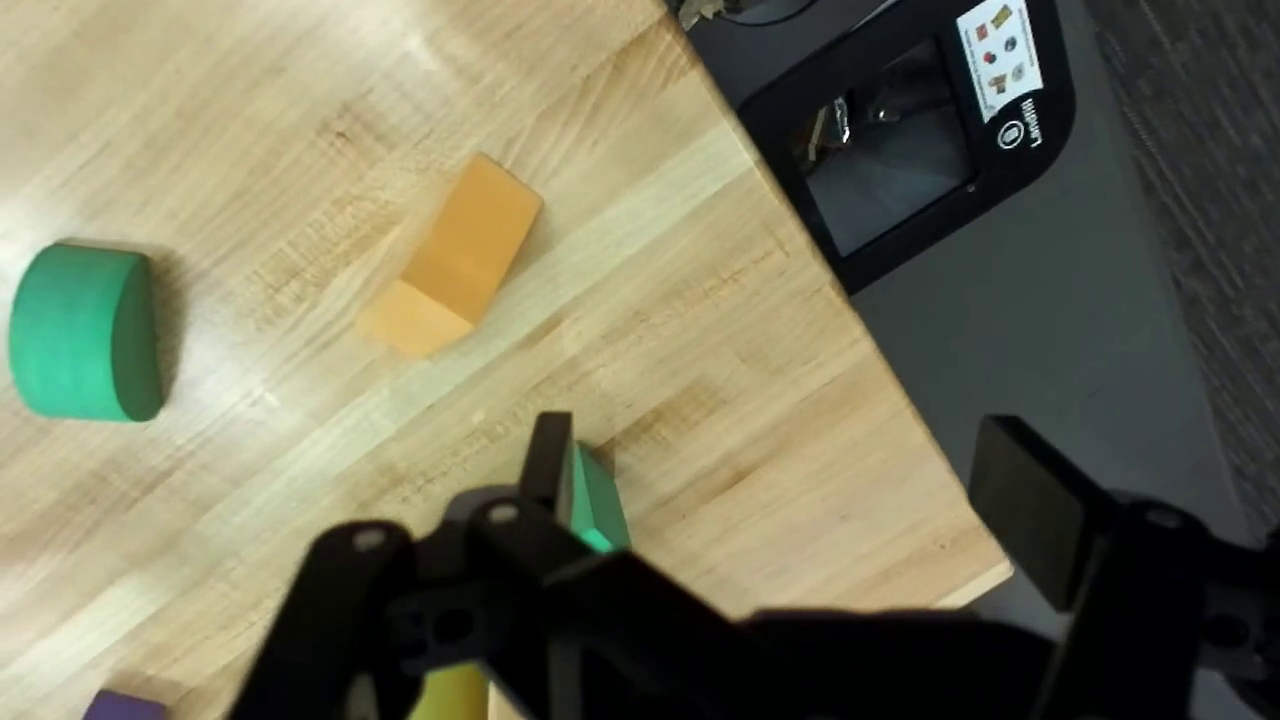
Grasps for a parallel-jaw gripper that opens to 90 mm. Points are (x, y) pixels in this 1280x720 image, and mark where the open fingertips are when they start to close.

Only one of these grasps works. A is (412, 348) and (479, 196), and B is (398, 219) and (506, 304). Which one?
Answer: B

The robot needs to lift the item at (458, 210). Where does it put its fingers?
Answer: [[383, 238], [496, 315]]

